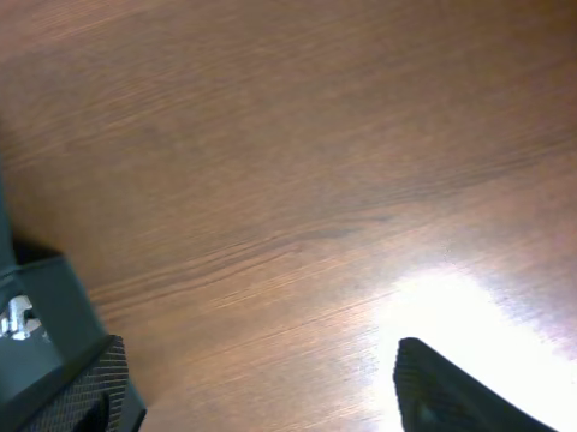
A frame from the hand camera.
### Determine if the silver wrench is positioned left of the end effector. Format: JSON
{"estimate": true}

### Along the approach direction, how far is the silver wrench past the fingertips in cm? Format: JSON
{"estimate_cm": 22.5}

